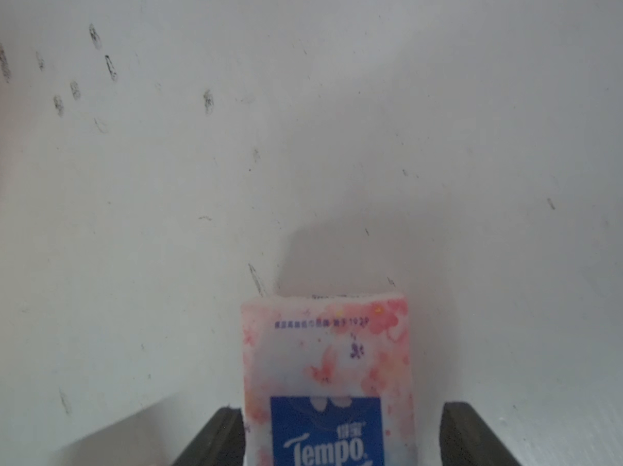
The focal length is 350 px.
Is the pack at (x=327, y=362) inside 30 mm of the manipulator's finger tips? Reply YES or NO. YES
